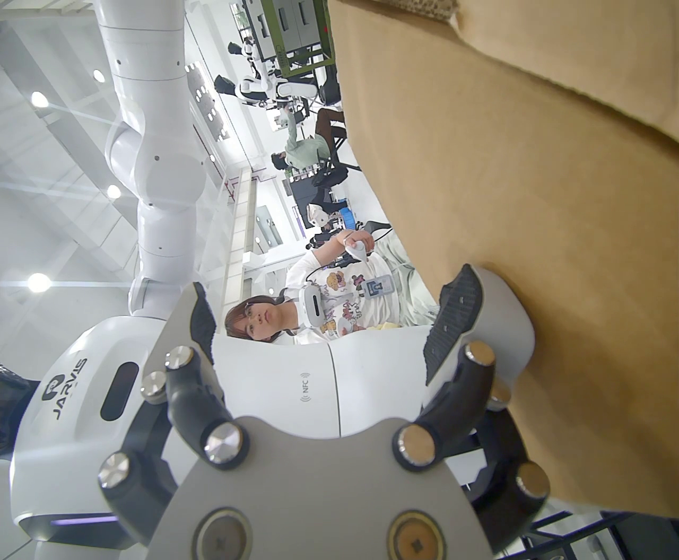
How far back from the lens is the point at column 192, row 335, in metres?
Roughly 0.09 metres from the viewpoint.

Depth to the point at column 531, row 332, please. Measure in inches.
Somewhere near 3 inches.

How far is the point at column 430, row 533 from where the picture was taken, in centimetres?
Roughly 4 centimetres from the viewpoint.

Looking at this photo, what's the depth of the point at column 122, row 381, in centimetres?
30 centimetres.

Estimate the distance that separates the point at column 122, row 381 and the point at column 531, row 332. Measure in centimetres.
~40 centimetres

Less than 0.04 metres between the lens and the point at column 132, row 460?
no

